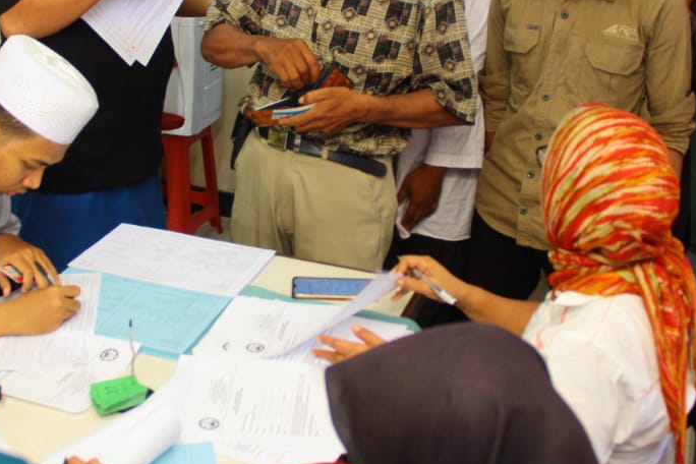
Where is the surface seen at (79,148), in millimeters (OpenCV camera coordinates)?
(-633, -197, 2088)

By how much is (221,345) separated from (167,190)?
2.05 m

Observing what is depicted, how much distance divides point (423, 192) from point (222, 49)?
673 mm

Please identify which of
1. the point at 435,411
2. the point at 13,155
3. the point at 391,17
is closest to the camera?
the point at 435,411

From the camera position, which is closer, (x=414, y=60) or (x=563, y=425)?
(x=563, y=425)

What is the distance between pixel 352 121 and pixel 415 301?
1.52 feet

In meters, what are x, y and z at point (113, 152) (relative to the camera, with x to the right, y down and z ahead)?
(-0.56, -0.19, 2.13)

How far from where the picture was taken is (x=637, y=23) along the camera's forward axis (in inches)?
80.2

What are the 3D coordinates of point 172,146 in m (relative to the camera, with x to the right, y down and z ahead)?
(-0.66, -0.32, 3.36)

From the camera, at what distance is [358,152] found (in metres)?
2.13

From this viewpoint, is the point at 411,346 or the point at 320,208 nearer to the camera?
the point at 411,346

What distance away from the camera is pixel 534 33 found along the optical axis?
2.15m

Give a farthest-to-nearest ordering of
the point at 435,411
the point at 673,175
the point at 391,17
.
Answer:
the point at 391,17 > the point at 673,175 > the point at 435,411

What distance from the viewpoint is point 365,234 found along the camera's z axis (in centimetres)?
218

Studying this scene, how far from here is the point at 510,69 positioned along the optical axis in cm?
226

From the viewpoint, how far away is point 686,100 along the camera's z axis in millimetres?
2060

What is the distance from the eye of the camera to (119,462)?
122cm

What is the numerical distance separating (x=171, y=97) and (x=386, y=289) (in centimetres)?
204

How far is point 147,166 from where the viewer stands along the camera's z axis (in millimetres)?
2245

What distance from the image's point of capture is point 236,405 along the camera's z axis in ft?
4.62

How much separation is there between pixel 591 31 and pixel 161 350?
122 centimetres

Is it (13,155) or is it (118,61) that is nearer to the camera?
(13,155)

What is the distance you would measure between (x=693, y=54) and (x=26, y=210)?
163 cm
